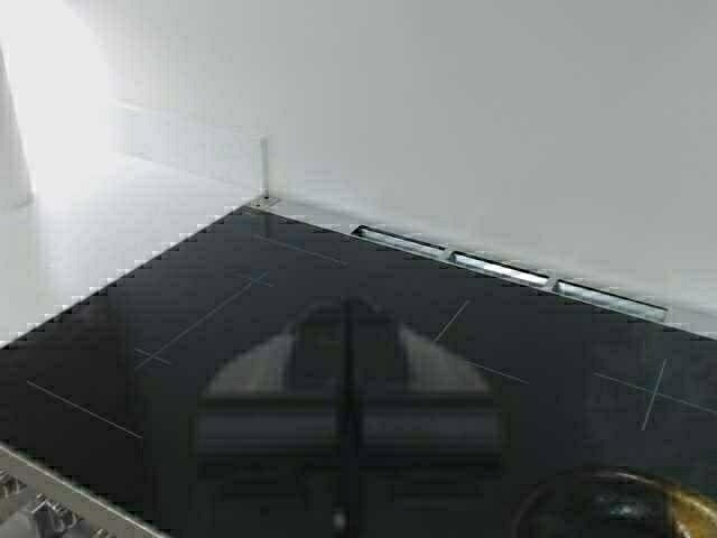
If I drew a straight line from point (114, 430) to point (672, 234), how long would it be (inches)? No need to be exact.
25 inches.
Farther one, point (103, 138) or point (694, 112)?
Point (103, 138).
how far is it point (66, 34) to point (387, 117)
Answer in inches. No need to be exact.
21 inches.
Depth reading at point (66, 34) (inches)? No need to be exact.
44 inches.
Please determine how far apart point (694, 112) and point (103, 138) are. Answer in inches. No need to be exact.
34 inches.
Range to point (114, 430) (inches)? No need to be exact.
26 inches.
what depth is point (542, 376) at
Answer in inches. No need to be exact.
30 inches.
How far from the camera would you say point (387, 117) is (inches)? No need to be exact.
37 inches.
